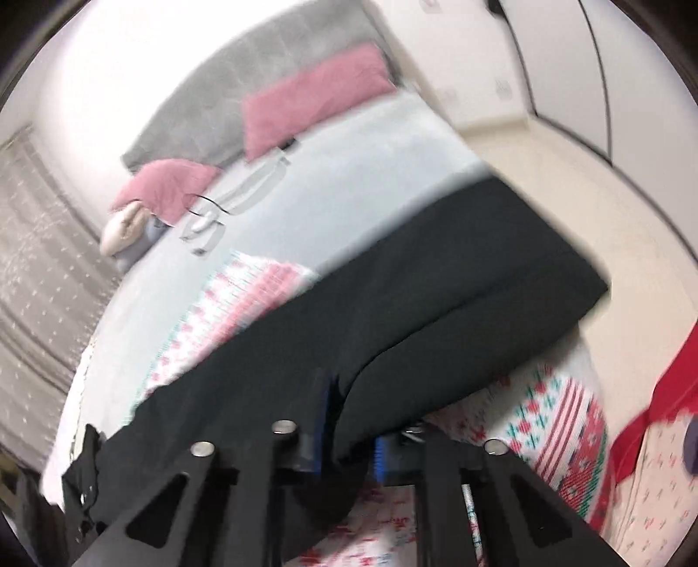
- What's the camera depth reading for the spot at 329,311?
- Close to 16.3 centimeters.
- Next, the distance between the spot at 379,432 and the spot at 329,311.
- Estimated: 9.2 centimeters.
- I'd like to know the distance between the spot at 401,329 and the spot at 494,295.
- About 4.6 centimeters.
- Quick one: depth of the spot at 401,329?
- It's about 11.9 centimeters away.
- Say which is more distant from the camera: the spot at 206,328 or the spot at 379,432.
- That would be the spot at 206,328.
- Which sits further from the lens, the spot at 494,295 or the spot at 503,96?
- The spot at 503,96 is farther.
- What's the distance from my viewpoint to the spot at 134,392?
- Maybe 26.5 centimeters.
